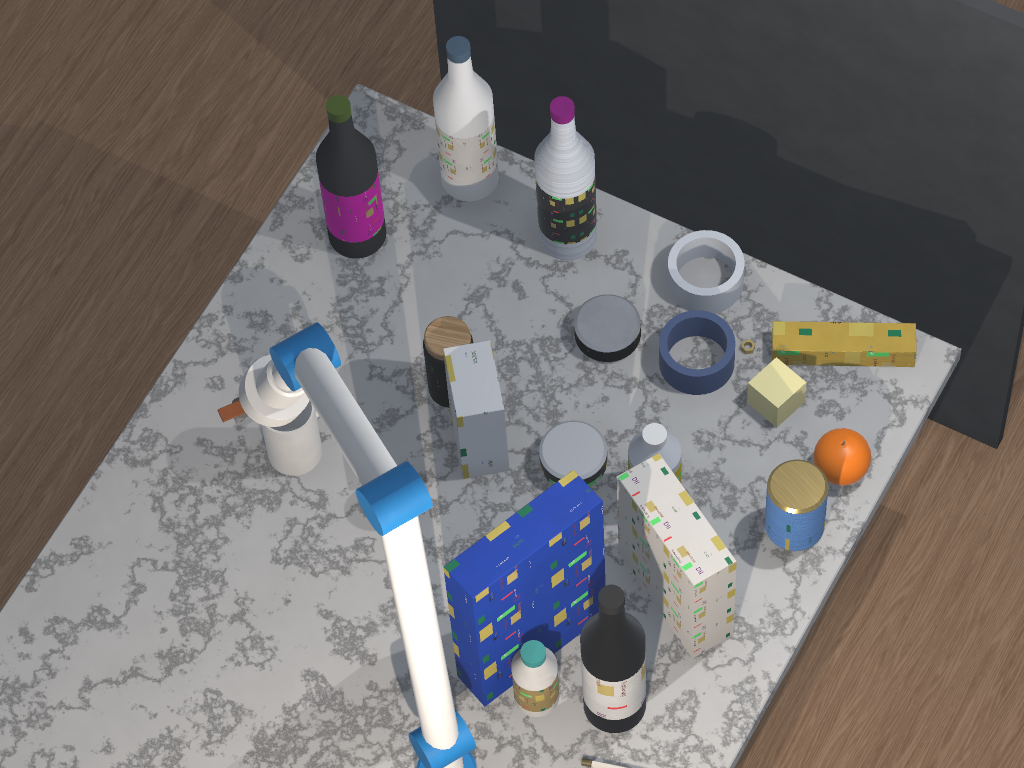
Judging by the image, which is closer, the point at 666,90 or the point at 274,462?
the point at 274,462

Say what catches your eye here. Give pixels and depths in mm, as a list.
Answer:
- can (573, 452): 4185 mm
- bottle (535, 679): 3968 mm

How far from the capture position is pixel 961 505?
4.863 m

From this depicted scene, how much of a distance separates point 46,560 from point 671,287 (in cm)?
86.6

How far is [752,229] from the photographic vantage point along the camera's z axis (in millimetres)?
4745

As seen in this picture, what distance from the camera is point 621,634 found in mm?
3846

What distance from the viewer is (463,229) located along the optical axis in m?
4.392

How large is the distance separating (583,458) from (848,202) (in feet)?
2.049

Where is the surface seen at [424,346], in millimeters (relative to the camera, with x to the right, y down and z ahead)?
(-109, -47, 4173)

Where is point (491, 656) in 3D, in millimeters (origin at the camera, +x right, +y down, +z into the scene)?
(-24, 321, 3958)

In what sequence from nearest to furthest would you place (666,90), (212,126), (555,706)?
(555,706) < (666,90) < (212,126)

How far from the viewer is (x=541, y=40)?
461.6 centimetres

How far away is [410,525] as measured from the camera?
345.0cm

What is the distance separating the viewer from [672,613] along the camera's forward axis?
4058mm

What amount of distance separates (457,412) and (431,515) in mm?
176

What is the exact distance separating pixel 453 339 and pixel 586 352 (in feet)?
0.686

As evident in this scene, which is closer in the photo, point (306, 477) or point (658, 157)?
point (306, 477)

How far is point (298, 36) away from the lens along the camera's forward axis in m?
5.312
